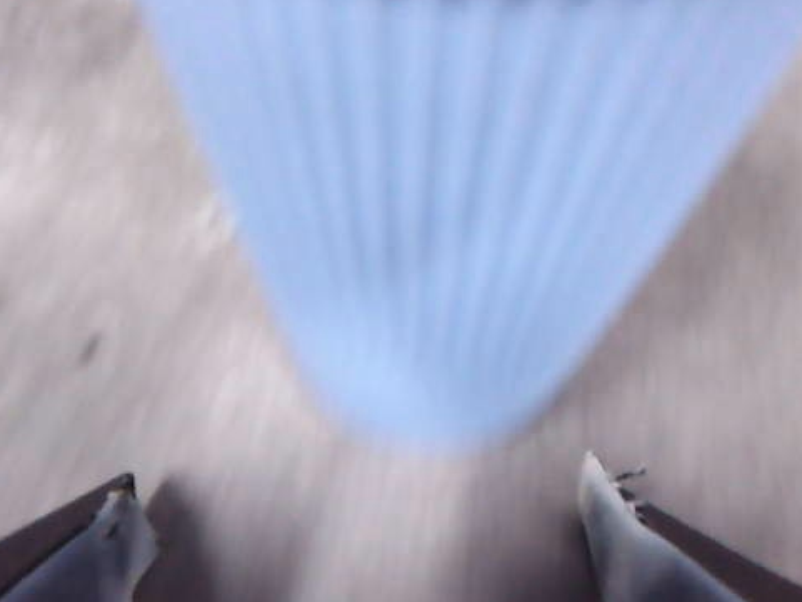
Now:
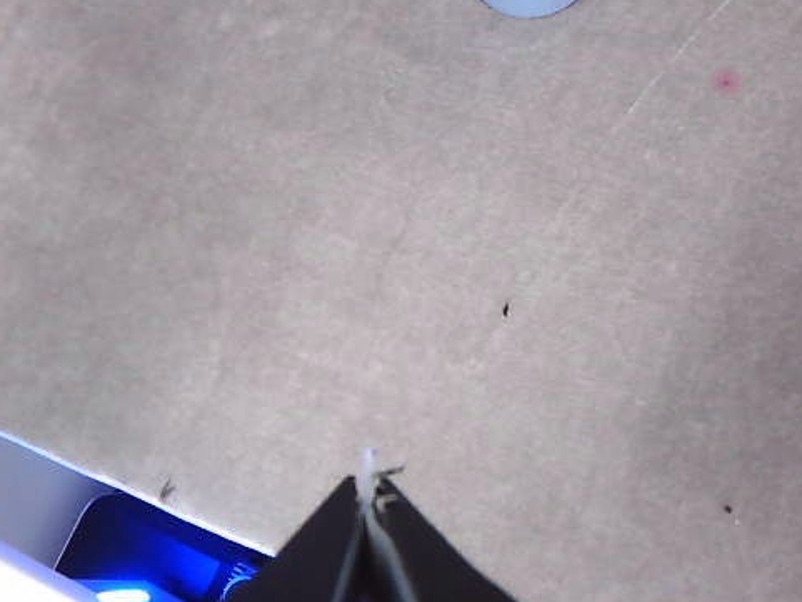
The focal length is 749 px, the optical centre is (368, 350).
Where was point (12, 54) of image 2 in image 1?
out of view
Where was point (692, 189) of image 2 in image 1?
out of view
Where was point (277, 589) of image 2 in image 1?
on the gripper
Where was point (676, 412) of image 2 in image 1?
out of view
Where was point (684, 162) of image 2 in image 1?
out of view
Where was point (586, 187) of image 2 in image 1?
out of view
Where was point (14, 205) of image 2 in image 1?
out of view
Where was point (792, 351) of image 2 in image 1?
out of view
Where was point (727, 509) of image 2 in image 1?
out of view
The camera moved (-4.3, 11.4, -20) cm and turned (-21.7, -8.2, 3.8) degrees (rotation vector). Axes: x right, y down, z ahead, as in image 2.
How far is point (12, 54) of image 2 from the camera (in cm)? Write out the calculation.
Match in image 1: out of view, so can't triangulate
Depth ≈ 37.7 cm
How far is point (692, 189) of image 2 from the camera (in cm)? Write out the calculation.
Match in image 1: out of view, so can't triangulate
Depth ≈ 30.8 cm
